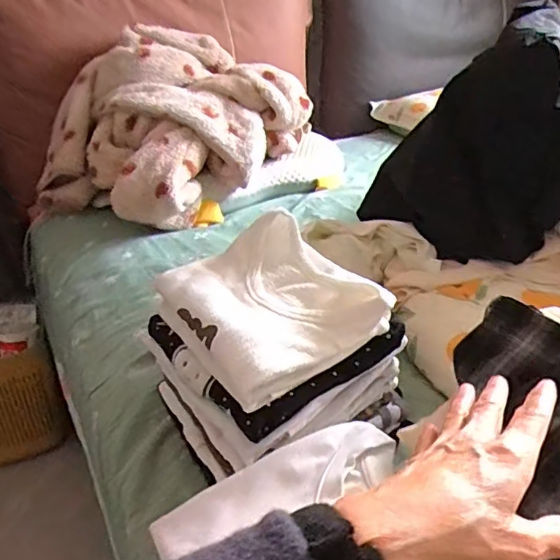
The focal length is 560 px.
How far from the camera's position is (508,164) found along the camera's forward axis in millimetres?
679

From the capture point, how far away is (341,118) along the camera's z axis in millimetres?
1738

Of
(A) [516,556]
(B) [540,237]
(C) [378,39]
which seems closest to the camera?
(A) [516,556]

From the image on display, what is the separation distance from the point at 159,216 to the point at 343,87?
0.92 m

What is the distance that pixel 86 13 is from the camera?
1297 millimetres

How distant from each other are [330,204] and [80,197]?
572 mm

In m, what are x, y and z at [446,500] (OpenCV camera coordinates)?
(0.081, 0.107, 0.271)

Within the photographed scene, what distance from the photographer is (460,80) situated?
70.2cm

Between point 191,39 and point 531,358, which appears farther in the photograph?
point 191,39

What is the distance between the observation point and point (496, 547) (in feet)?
0.89

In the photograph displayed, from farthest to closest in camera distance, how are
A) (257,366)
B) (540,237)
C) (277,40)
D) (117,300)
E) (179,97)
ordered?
1. (277,40)
2. (179,97)
3. (117,300)
4. (540,237)
5. (257,366)

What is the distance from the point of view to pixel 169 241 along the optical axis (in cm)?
105.1

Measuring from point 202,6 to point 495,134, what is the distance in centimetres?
99.4

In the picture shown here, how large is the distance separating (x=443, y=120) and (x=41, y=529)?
1176 mm

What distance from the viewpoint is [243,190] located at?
1159mm

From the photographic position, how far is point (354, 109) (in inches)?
68.22

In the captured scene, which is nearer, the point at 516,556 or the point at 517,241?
the point at 516,556

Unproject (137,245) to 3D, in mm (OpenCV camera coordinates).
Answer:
(-264, -64, 1029)

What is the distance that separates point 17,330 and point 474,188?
3.282ft

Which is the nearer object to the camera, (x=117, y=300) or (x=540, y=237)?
(x=540, y=237)

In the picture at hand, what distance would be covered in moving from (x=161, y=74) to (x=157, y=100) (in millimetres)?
98

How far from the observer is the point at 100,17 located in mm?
1322

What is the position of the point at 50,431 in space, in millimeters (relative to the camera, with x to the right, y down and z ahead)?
(-553, 366, 1347)
